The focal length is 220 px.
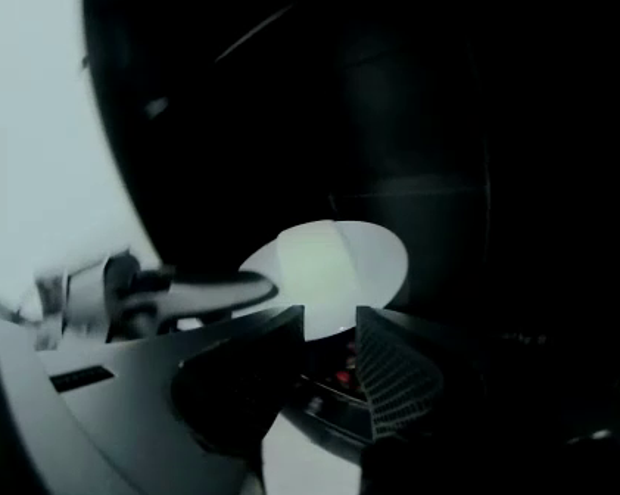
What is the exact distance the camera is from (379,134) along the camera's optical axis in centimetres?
28.5

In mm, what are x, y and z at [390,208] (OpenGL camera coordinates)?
(130, 60, -338)

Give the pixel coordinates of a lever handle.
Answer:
(112, 293)

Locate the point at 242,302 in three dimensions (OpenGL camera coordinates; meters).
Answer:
(-0.043, -0.036, -0.141)

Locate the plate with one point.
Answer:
[333,258]

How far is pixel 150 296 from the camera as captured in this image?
0.119 meters

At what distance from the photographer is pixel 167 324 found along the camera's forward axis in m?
0.120

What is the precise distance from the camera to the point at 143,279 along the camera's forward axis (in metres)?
0.130

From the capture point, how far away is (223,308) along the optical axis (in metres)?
0.137

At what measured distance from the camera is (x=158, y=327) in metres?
0.116

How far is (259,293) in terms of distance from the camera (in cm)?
14.8

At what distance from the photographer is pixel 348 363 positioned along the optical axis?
0.461 metres
